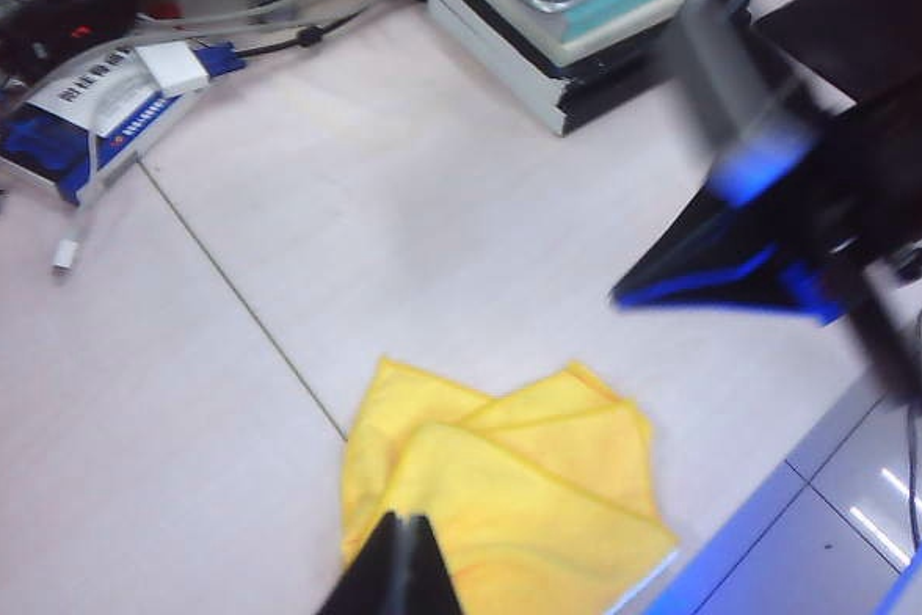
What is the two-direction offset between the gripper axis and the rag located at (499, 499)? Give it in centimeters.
right by 2.3 centimeters, then down by 29.2 centimeters
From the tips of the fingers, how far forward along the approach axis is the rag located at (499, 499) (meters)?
0.259 meters
